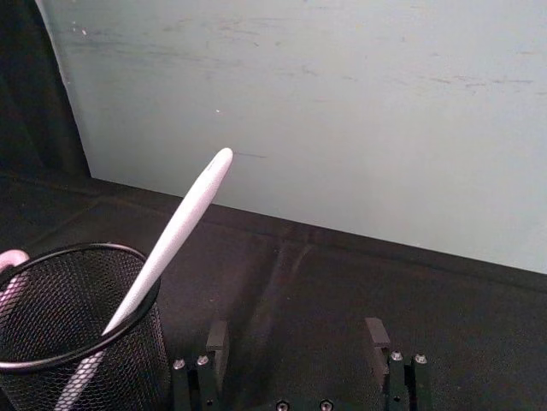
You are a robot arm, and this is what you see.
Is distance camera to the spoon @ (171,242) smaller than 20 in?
Yes

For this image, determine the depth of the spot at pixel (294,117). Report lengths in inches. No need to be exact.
That's 27 in.

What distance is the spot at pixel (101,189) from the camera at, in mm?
Close to 472 mm.

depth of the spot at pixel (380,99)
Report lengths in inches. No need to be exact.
24 in from the camera.

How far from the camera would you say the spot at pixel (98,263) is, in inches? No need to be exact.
Roughly 9 in from the viewpoint.

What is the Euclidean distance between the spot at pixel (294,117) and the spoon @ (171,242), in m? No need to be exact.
roughly 0.56 m

